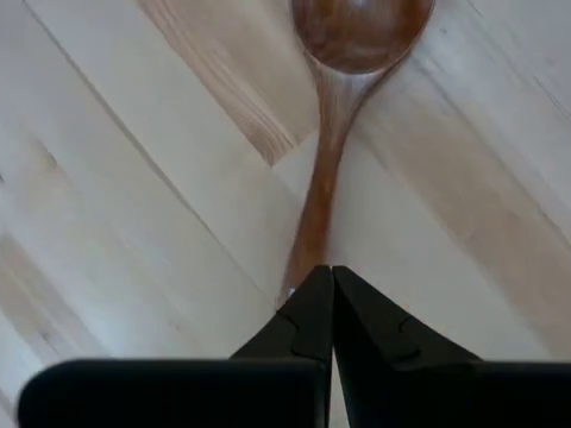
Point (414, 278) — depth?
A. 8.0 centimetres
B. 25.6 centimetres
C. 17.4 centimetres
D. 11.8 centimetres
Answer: C
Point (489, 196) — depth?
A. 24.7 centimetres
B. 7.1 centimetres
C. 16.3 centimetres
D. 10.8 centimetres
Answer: C
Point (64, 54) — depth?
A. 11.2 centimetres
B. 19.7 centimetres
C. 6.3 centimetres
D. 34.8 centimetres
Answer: B
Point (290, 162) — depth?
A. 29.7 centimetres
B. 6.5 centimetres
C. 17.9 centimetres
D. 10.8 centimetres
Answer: C
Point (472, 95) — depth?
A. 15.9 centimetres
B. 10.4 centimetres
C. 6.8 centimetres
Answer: A
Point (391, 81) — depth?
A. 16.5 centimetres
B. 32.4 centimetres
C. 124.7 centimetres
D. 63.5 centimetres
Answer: A
